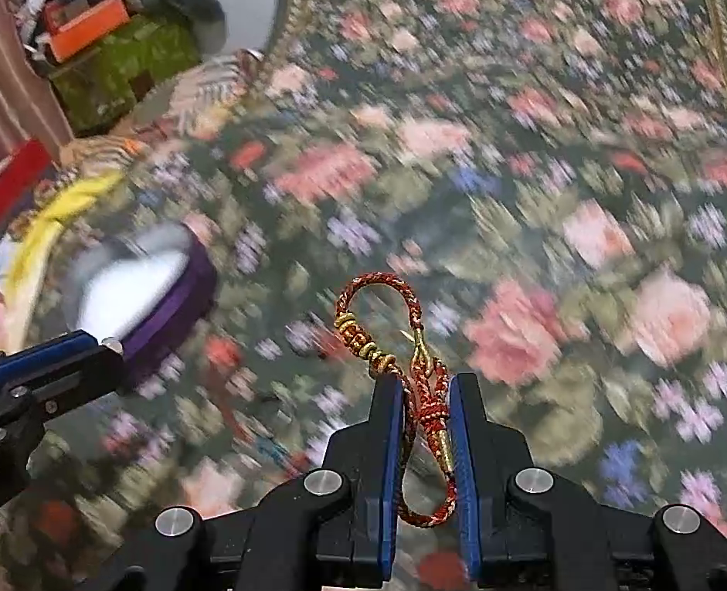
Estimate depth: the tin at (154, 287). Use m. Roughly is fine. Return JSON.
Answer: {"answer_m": 0.25}
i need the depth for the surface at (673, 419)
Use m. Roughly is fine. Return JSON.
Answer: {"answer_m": 0.13}
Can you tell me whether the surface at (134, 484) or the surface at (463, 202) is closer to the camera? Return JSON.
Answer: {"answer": "surface at (134, 484)"}
